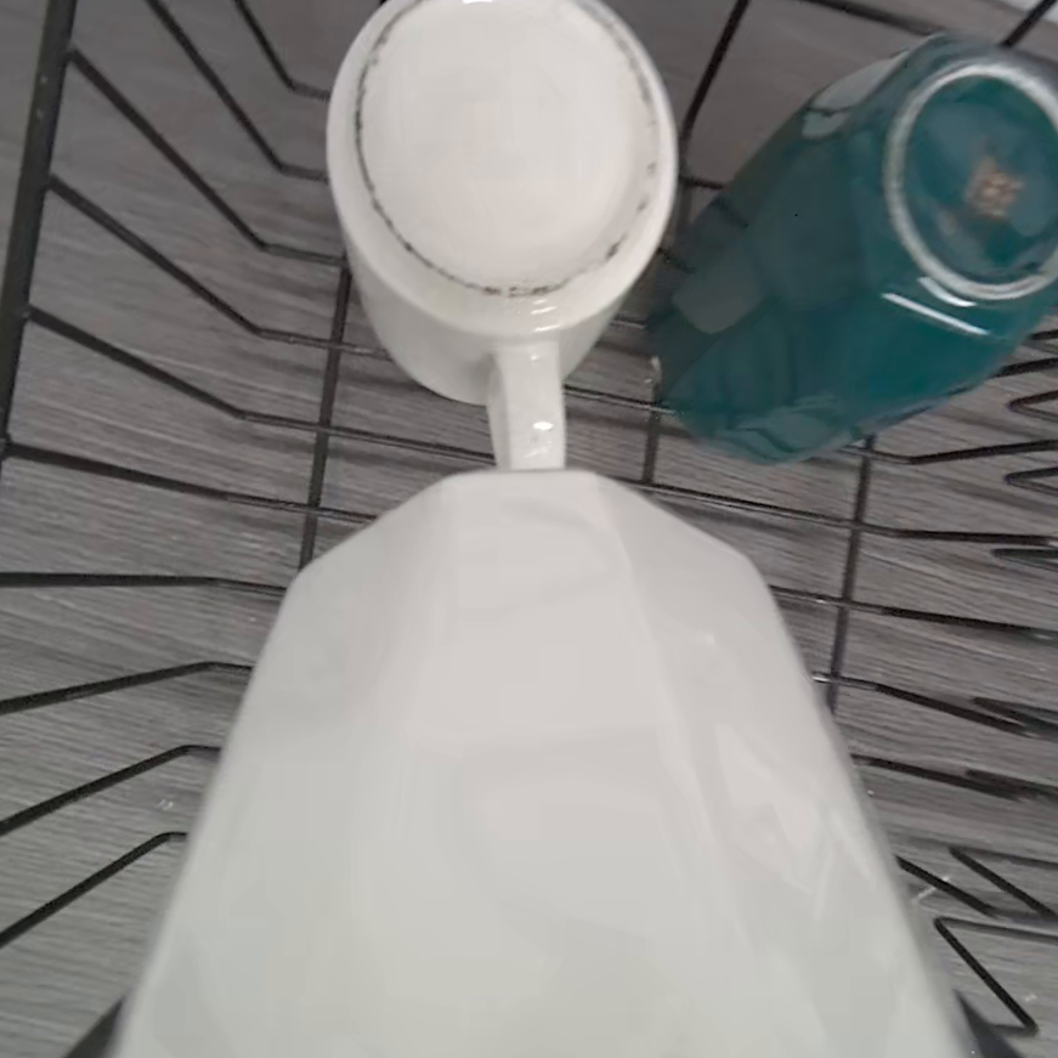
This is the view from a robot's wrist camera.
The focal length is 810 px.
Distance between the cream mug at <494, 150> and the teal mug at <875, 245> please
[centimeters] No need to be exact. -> 8
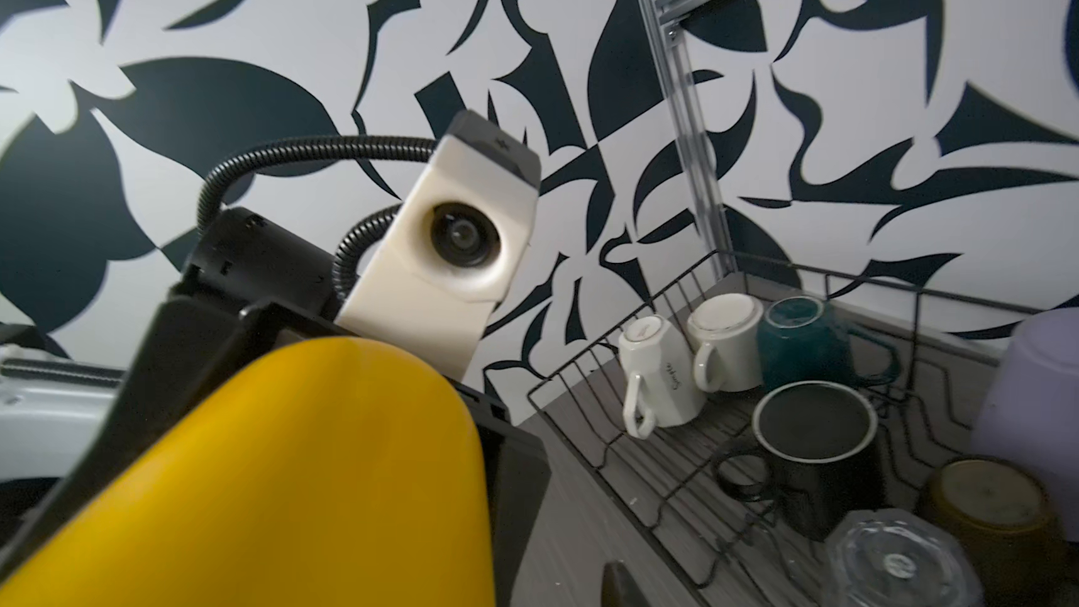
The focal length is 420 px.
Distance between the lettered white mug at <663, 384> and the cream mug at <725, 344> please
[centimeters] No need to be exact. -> 8
